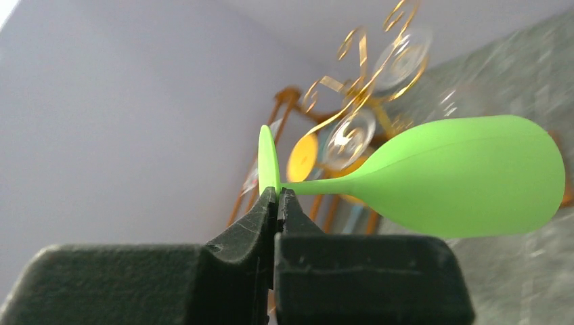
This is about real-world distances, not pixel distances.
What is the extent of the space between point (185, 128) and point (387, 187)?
65.6 centimetres

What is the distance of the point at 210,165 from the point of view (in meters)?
0.75

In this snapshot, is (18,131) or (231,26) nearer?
(18,131)

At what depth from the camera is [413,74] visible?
0.28 meters

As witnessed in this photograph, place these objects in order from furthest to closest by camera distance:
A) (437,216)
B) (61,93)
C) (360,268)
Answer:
(61,93) → (437,216) → (360,268)

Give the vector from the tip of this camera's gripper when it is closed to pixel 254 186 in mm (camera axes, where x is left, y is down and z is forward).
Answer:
(78, 37, 499)

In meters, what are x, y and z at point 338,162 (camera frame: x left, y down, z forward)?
(-0.051, 0.001, 0.326)

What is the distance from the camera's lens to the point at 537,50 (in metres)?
0.55

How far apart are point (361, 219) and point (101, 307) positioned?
734 mm

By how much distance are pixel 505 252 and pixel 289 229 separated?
1.668ft

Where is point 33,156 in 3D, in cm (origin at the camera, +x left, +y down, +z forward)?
(51.9, -0.9, 58.2)

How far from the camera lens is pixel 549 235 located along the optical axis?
418mm

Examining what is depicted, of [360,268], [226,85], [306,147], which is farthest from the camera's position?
[226,85]

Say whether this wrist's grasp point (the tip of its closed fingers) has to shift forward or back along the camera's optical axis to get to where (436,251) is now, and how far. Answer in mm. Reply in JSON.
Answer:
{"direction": "back", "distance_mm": 115}

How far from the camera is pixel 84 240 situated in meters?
0.61

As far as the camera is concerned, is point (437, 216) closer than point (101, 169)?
Yes

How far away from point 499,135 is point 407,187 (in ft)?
0.20

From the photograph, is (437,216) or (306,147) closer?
(437,216)

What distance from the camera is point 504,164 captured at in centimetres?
16.2

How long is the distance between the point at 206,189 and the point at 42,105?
1.242 feet

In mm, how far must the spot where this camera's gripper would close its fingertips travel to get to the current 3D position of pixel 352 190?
47

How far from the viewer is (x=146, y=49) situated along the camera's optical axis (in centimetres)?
71.0

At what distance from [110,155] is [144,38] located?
0.30 m

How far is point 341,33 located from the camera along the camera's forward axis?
756 mm

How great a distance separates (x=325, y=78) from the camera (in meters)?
0.95

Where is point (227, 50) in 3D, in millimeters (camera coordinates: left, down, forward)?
(181, -306, 810)

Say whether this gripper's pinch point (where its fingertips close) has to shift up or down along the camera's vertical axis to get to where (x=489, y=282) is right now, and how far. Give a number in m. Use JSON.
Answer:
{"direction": "down", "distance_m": 0.170}
